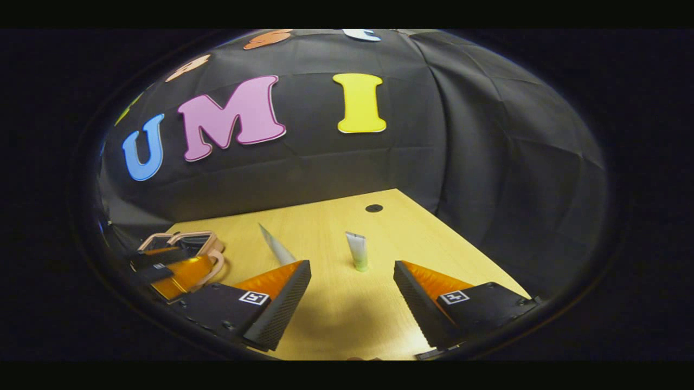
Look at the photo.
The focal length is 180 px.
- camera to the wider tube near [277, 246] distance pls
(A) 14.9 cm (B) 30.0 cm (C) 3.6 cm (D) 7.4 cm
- B
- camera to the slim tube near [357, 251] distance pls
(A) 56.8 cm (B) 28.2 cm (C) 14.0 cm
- B
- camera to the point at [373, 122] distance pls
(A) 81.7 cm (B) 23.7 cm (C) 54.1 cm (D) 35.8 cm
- C
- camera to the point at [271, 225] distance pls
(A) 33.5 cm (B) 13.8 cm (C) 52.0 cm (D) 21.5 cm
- C
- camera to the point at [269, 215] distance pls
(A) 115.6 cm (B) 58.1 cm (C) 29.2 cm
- B
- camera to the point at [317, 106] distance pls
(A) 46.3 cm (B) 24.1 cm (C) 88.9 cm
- A
